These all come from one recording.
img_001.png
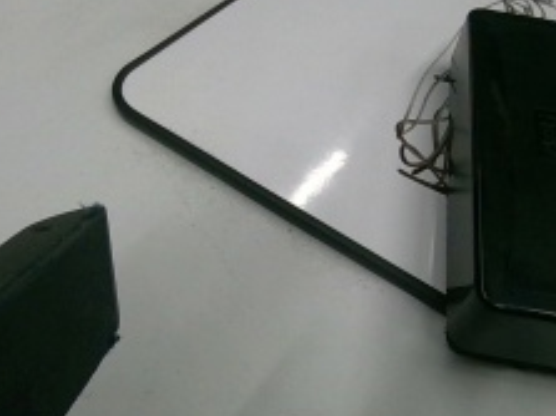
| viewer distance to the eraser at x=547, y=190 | 13.9 cm. |
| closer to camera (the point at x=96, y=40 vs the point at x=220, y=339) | The point at x=220, y=339. |
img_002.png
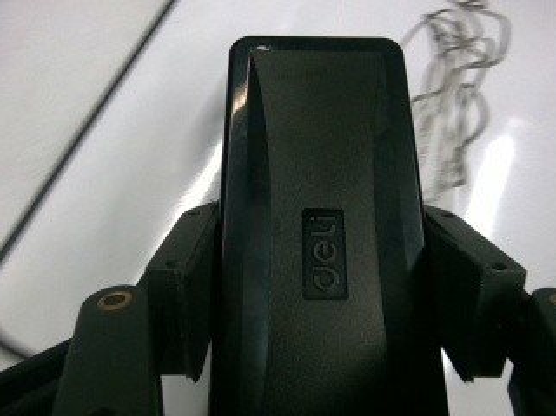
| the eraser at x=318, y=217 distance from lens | 8.0 cm. |
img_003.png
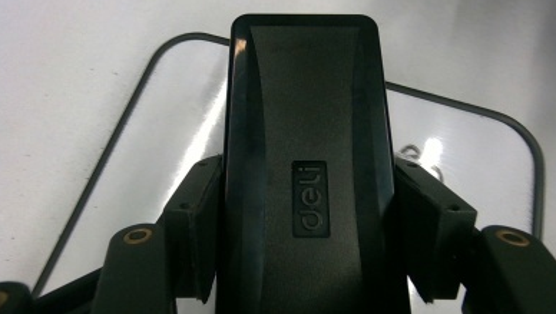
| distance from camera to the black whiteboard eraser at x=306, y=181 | 7.9 cm. |
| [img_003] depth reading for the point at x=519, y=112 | 12.9 cm. |
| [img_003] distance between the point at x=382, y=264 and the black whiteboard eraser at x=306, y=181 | 2.7 cm. |
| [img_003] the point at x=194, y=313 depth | 9.7 cm. |
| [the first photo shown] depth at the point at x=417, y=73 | 21.3 cm. |
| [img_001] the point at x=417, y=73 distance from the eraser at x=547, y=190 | 9.0 cm. |
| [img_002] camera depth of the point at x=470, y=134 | 12.9 cm. |
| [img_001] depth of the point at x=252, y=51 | 21.8 cm. |
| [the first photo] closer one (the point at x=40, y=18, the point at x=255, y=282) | The point at x=255, y=282. |
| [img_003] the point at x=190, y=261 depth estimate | 6.6 cm. |
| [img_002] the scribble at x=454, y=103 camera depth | 13.3 cm. |
